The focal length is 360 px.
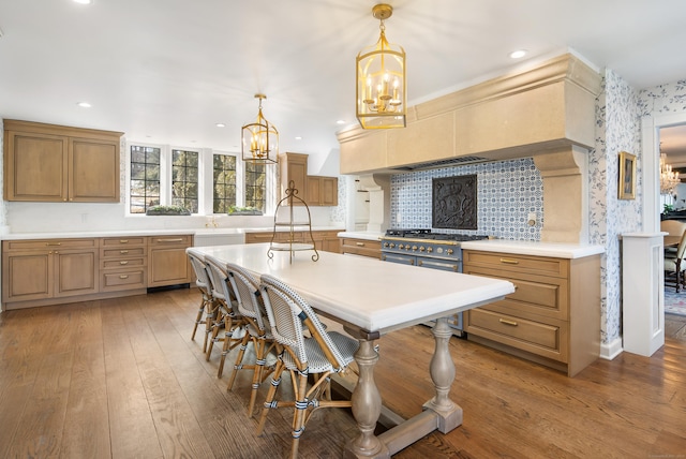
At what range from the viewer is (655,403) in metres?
2.15

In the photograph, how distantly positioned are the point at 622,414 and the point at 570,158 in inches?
71.5

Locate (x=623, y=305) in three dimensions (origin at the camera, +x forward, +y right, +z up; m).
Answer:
(3.03, 2.39, -0.64)

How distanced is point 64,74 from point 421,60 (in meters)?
2.98

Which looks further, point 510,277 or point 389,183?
point 389,183

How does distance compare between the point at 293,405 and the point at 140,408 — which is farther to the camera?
the point at 140,408

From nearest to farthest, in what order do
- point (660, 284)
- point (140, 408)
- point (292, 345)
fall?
1. point (292, 345)
2. point (140, 408)
3. point (660, 284)

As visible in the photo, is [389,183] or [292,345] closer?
[292,345]

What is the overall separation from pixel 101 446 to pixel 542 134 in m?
3.37

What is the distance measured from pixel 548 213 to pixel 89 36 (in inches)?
149

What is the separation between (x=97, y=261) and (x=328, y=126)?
11.7ft

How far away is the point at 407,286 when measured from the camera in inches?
65.7

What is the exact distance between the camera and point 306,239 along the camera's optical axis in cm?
654

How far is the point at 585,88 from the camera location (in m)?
2.76

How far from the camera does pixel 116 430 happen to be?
6.17 ft

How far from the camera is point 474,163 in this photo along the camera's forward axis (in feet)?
12.3

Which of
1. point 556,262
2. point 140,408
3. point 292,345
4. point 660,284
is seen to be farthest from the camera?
point 660,284

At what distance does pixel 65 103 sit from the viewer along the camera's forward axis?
3766 mm

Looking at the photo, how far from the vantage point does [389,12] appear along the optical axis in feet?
6.71

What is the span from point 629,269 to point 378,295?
270 centimetres

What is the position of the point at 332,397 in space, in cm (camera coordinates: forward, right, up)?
(225, -6, -106)

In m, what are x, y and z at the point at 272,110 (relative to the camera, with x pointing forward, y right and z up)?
(4.03, -0.80, 1.34)

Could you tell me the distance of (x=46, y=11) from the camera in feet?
6.88
